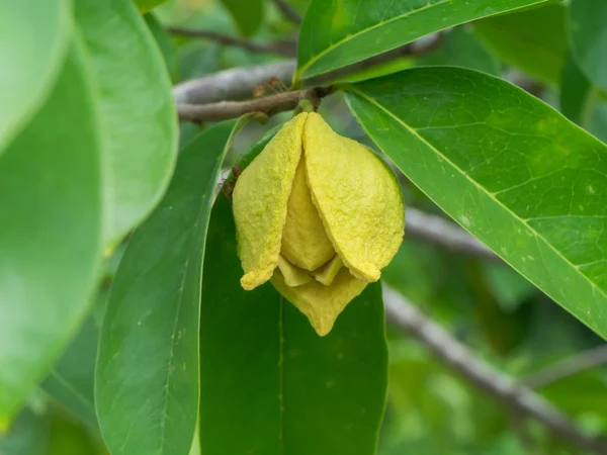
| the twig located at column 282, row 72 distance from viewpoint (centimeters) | 23.7 |
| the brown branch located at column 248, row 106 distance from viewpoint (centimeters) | 17.7 |
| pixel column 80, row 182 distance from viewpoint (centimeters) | 12.1 |
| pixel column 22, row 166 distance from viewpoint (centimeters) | 12.4 |
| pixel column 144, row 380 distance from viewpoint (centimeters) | 16.6 |
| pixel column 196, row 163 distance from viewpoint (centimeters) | 17.8 |
